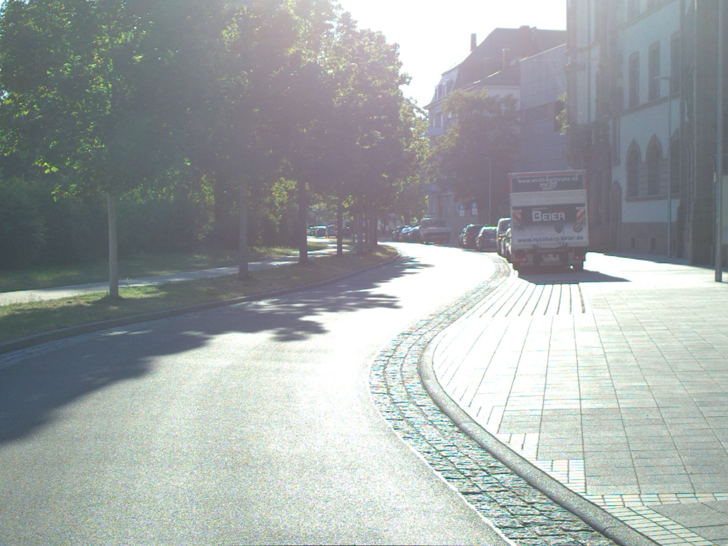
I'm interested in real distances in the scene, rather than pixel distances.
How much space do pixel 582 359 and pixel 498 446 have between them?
18.8 ft

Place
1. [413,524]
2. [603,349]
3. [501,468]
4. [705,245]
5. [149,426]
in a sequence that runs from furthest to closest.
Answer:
[705,245]
[603,349]
[149,426]
[501,468]
[413,524]

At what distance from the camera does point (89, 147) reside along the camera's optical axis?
25810 millimetres

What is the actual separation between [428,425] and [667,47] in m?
59.7

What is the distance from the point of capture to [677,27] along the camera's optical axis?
220 feet

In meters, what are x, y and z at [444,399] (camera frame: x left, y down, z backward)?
(-0.70, 1.09, -13.52)

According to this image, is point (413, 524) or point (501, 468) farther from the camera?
point (501, 468)

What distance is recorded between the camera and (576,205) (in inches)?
1856

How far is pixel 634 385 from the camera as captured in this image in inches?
543

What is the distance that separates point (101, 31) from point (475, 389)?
1420 cm

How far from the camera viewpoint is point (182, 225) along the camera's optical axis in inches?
2351

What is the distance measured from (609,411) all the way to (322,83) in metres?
24.9

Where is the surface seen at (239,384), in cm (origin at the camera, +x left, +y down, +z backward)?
(113, 101, -1419)

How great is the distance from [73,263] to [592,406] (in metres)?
31.4

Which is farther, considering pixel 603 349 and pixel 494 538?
pixel 603 349

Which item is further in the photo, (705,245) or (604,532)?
(705,245)

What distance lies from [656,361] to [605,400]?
128 inches

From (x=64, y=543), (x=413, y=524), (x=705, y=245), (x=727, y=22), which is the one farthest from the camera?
(x=705, y=245)

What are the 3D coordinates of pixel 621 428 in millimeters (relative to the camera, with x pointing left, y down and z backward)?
(-1857, 1112, -11271)

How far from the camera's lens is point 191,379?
14463 mm

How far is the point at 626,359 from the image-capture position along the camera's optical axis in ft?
52.7

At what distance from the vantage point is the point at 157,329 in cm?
2119

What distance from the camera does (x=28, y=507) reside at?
27.1ft
